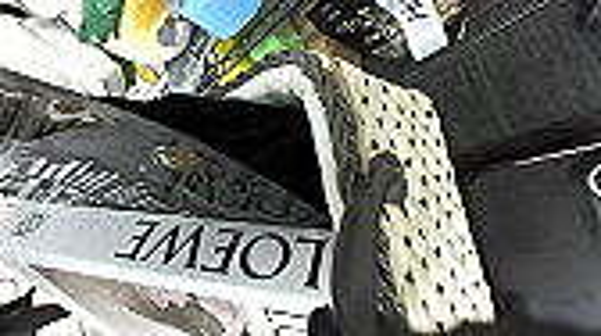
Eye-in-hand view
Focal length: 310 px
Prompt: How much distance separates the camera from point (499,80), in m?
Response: 0.73 m

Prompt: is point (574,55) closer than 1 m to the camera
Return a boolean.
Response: true

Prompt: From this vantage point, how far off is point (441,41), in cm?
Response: 58 cm

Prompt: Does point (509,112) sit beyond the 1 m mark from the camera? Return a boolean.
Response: false

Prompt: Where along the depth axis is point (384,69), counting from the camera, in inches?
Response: 28 in

